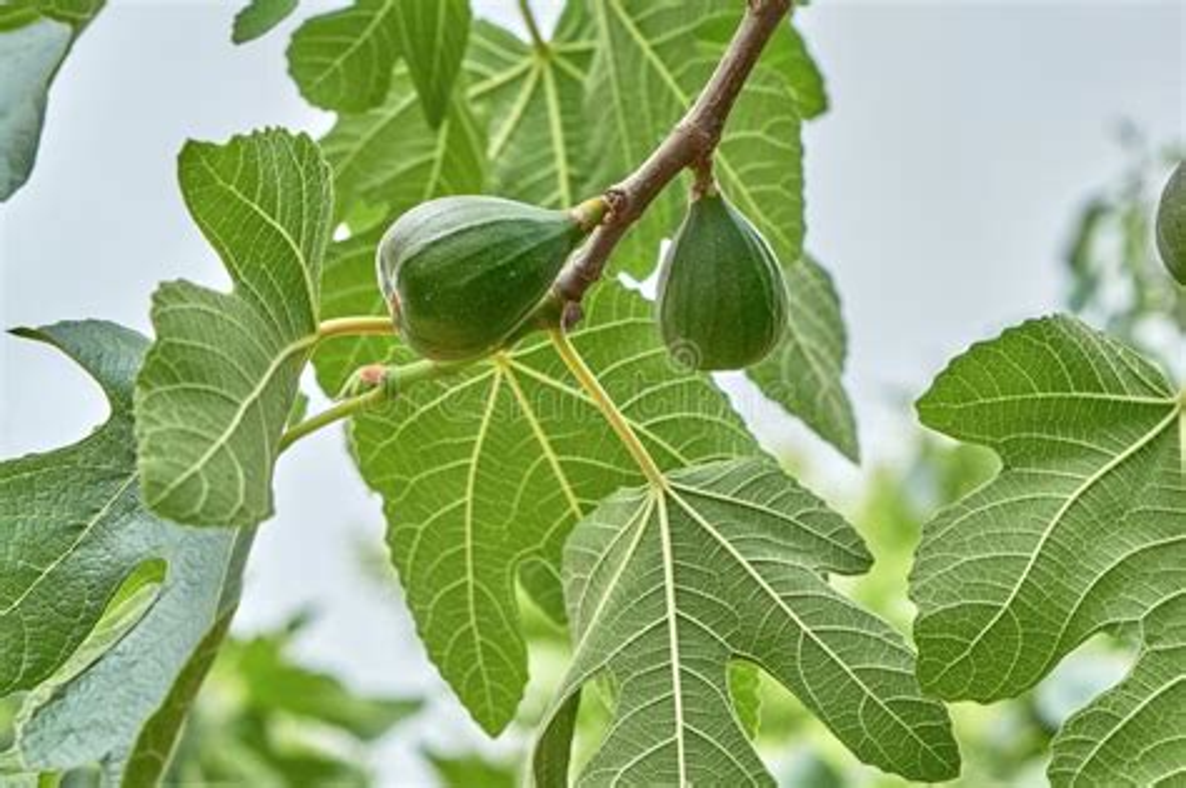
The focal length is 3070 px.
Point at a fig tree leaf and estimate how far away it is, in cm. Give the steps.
Location: (524, 481)
Endpoints: (414, 616), (649, 306)
Size in the image = √((649 - 414)² + (616 - 306)²) = 389 px
Actual size ≈ 9.5 cm
Distance from the camera = focal length · actual size / size in the image = 3070 · 9.5 / 389 = 75.0 cm
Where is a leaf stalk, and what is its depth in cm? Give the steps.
Location: (606, 409)
Endpoints: (554, 328), (664, 489)
Size in the image = √((664 - 554)² + (489 - 328)²) = 195 px
Actual size ≈ 4.4 cm
Distance from the camera = focal length · actual size / size in the image = 3070 · 4.4 / 195 = 69.3 cm
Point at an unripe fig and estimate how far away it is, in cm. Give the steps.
Location: (474, 271)
Endpoints: (391, 308), (599, 211)
Size in the image = √((599 - 391)² + (308 - 211)²) = 230 px
Actual size ≈ 4.8 cm
Distance from the camera = focal length · actual size / size in the image = 3070 · 4.8 / 230 = 64.1 cm
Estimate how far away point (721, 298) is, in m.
0.663
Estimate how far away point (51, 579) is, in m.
0.658
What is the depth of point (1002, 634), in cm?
66.6
